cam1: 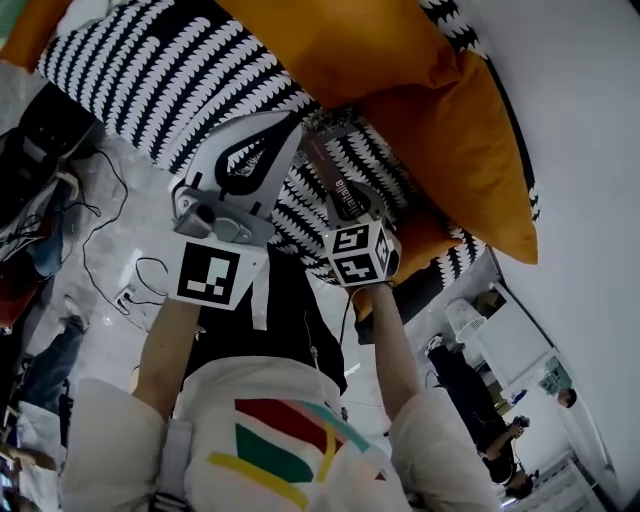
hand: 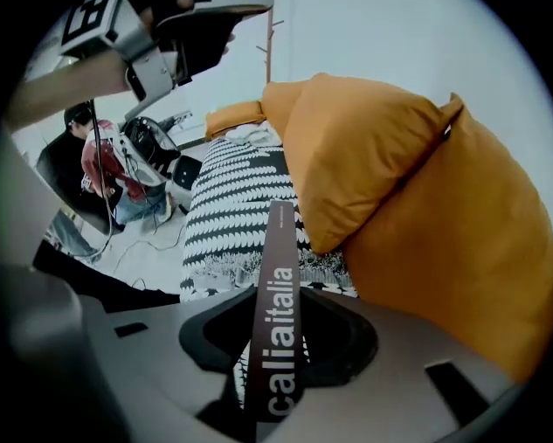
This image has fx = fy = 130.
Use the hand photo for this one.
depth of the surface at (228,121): 63.9 cm
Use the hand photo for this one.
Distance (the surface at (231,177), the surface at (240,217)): 20.4 cm
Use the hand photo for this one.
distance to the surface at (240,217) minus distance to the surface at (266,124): -26.1 cm
